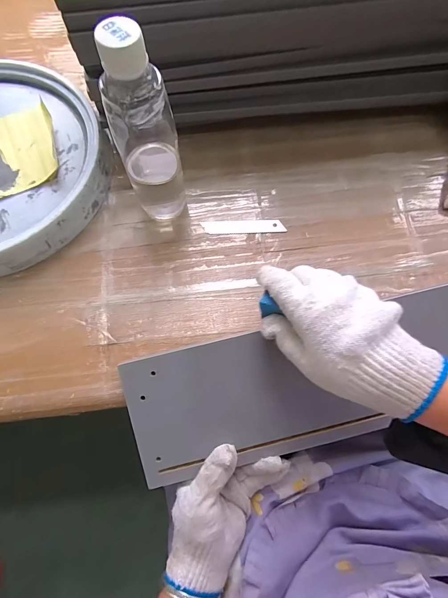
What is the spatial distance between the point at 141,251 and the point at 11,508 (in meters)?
0.97

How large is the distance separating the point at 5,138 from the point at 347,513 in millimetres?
600

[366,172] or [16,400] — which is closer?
[16,400]

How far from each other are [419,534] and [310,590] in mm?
127

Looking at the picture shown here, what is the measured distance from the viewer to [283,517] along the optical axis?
1.094 feet

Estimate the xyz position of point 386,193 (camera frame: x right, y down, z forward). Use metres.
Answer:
(0.213, -0.138, 0.411)

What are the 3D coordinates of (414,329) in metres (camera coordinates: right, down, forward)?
(0.298, 0.048, 0.490)

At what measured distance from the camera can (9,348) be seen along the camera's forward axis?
1.089 feet

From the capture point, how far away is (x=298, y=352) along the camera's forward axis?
0.800 ft

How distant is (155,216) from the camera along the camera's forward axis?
0.39m

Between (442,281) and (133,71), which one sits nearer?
(133,71)

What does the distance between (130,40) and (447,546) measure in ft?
1.69

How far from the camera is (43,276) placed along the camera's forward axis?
35.4cm

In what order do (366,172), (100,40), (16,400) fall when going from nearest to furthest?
(100,40) < (16,400) < (366,172)

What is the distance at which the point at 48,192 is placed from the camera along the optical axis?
0.37 meters

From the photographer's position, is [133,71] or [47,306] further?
[47,306]

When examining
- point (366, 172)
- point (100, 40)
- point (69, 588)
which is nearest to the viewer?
point (100, 40)

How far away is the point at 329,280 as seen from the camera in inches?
9.97

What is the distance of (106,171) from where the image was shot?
0.39 meters

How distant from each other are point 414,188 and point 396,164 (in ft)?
0.15

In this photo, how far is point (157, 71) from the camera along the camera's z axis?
0.25 m

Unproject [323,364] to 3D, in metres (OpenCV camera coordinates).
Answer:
(0.071, 0.047, 0.224)

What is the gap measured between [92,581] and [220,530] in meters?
1.10
